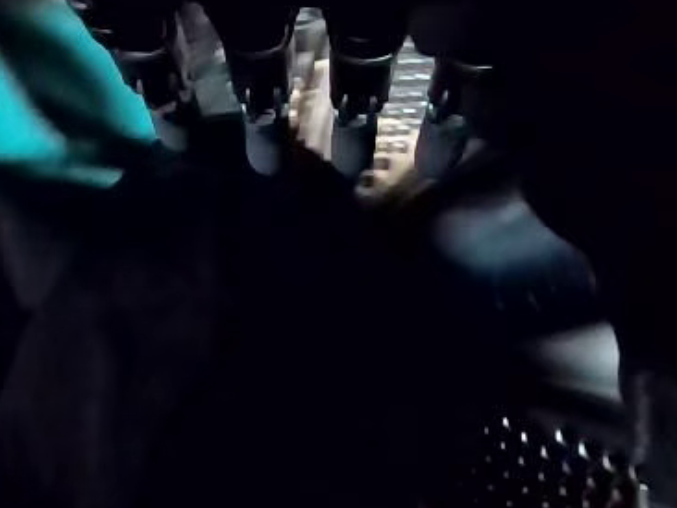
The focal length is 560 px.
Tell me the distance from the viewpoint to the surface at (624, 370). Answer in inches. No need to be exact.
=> about 3 inches
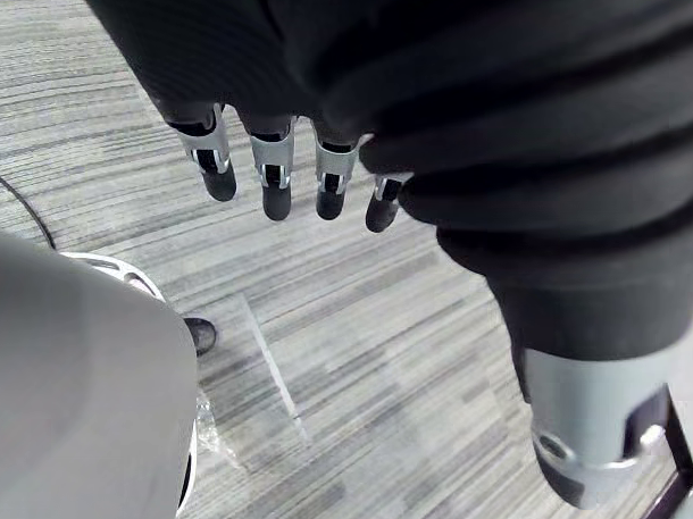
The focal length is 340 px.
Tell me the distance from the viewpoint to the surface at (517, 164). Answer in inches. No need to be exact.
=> about 3 inches
